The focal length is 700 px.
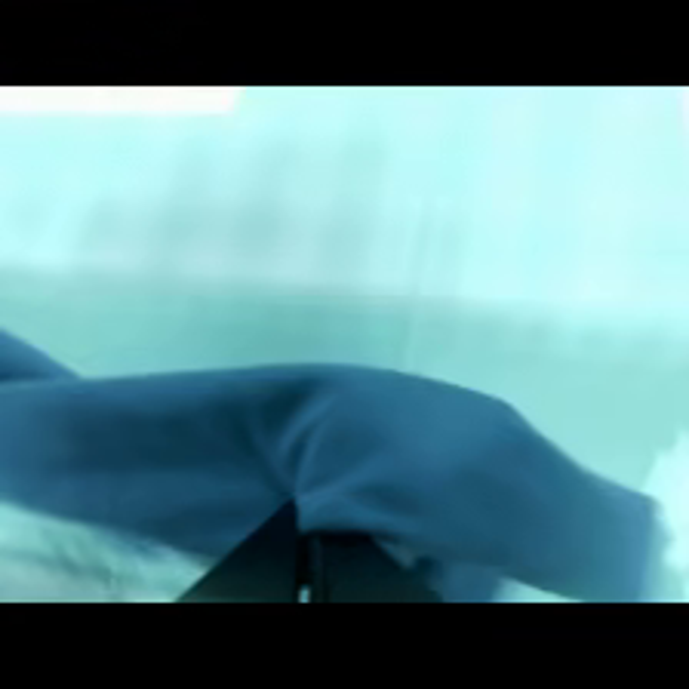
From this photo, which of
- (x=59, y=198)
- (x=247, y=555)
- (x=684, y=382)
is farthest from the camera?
(x=59, y=198)

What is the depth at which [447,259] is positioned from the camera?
21.63 inches

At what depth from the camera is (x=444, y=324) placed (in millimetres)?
535

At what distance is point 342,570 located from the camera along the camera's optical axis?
0.15 metres

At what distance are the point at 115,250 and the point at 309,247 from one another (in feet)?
0.59

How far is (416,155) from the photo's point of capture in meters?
0.58

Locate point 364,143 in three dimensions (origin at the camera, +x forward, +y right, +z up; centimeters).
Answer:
(59.7, 5.5, 20.3)

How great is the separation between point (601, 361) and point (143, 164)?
0.43 m

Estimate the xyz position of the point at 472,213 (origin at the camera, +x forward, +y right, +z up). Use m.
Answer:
(0.555, 0.136, 0.133)

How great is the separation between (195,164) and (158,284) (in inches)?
4.65

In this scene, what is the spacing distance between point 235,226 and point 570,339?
0.29 meters

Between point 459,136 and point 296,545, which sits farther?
point 459,136

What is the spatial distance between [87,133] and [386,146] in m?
0.29

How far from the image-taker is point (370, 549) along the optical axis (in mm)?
157

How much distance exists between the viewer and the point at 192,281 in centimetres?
60.3

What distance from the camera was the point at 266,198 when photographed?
1.992ft

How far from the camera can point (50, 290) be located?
63.5cm

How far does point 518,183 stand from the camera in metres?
0.55

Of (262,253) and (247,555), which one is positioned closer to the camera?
(247,555)

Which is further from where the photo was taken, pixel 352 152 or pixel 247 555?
pixel 352 152

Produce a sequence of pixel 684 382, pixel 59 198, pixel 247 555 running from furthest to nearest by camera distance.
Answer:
1. pixel 59 198
2. pixel 684 382
3. pixel 247 555

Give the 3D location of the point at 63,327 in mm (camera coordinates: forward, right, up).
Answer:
(623, -209, 49)

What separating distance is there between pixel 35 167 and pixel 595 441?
0.55 m
